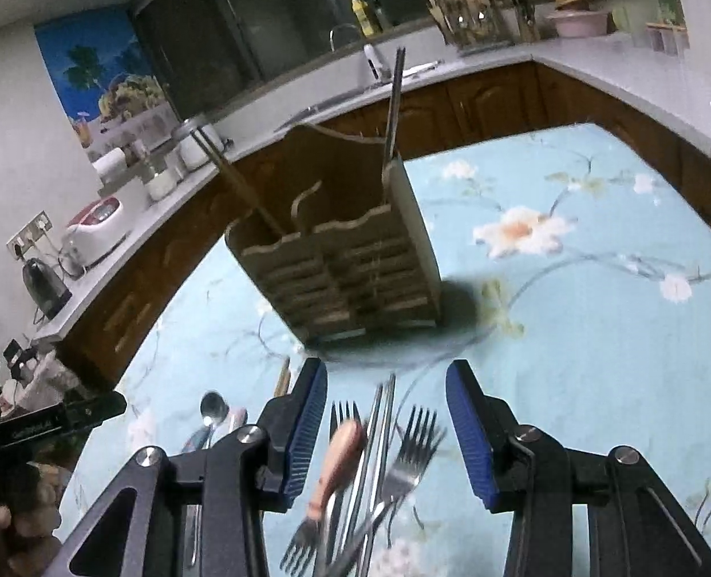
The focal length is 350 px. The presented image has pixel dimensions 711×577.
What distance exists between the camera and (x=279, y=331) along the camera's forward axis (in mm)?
379

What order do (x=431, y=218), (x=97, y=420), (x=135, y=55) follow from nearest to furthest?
(x=97, y=420) < (x=431, y=218) < (x=135, y=55)

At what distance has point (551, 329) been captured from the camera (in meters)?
0.234

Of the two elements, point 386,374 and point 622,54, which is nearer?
point 386,374

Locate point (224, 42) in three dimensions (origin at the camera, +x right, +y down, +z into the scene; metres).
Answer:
(-0.880, -1.558, 1.745)

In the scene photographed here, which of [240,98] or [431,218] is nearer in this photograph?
[431,218]

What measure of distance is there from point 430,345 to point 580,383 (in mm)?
123

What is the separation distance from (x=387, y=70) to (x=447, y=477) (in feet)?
5.922

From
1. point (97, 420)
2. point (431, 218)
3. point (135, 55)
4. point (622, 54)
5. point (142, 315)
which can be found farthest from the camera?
point (135, 55)

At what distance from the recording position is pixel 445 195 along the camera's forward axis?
0.455m

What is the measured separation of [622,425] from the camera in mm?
156

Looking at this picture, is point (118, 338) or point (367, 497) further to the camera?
point (118, 338)

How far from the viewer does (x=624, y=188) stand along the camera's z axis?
303mm

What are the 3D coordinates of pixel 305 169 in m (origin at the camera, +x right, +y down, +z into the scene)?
(-0.044, -0.102, 0.291)

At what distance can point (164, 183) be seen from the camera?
1.552m

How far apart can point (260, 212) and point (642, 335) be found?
1.092 feet

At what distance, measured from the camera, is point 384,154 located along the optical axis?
262mm

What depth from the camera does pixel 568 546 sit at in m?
0.041

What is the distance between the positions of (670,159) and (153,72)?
2749 mm

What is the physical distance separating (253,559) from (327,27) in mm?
2187

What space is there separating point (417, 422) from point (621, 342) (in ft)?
0.518

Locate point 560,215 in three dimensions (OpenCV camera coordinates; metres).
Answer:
(0.217, -0.077, 0.324)

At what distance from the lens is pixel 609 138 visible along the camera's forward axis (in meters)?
0.396
